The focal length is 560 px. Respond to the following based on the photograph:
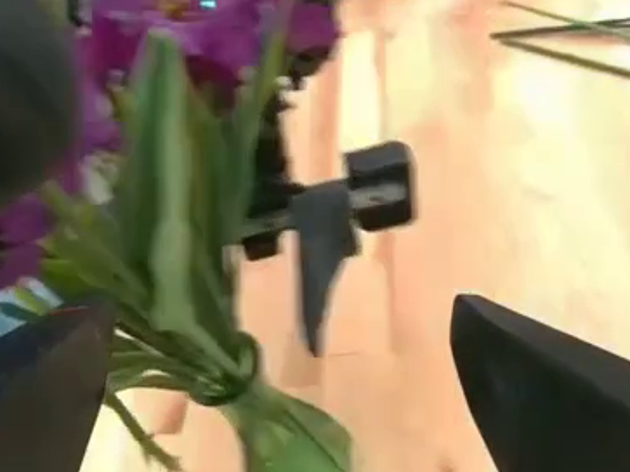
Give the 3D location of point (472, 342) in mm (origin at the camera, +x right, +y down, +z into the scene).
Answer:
(27, 18, 103)

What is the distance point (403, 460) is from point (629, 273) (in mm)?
174

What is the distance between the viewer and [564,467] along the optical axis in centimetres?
8.2

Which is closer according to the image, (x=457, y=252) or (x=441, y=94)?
(x=457, y=252)

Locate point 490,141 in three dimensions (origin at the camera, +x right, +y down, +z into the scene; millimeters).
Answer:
(137, -76, 466)

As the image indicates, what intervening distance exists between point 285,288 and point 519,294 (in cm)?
15.8

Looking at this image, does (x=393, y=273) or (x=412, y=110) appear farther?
(x=412, y=110)

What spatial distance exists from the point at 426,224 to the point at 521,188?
2.82 inches

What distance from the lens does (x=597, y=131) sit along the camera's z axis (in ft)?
1.451

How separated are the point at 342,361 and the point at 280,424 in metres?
0.093

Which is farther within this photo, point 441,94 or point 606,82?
point 441,94

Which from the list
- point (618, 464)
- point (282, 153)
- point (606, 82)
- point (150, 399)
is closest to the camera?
point (618, 464)

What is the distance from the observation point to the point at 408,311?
0.382 m

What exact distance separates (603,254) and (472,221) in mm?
82

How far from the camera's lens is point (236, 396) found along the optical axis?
241mm

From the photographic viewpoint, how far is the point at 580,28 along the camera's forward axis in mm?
529

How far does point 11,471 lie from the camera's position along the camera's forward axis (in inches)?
2.43

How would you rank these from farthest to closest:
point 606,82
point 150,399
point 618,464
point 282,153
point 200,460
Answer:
point 606,82 → point 150,399 → point 200,460 → point 282,153 → point 618,464

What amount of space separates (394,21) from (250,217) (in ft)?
1.394

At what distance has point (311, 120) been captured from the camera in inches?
22.02

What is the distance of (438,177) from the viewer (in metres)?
0.456

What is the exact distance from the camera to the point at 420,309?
381 millimetres

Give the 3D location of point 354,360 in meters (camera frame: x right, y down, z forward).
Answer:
(0.024, 0.079, 0.368)
